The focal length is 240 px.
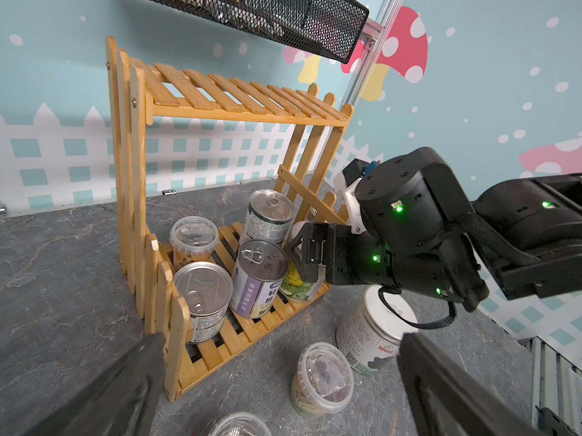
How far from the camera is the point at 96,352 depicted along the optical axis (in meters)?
0.280

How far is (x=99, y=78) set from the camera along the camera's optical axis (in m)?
0.368

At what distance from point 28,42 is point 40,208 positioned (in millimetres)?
253

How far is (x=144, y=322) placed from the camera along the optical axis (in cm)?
31.2

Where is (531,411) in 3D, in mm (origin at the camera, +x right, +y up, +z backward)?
(411, -312, -447)

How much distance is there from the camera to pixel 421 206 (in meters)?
0.177

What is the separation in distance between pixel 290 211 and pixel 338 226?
118 mm

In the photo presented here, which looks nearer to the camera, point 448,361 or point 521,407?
point 448,361

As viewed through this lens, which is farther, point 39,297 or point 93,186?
point 93,186

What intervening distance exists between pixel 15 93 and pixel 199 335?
1.326 feet

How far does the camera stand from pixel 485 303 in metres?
0.677

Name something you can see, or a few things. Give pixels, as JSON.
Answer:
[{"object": "clear tub", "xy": [194, 235]}]

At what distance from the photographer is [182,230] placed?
13.98 inches

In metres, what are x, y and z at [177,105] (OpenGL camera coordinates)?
(-0.092, 0.085, -0.189)

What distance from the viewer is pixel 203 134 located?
551mm

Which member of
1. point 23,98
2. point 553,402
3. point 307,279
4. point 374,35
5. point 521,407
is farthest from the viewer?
point 374,35

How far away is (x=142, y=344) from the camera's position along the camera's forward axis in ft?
0.269

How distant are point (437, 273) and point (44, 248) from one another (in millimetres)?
506
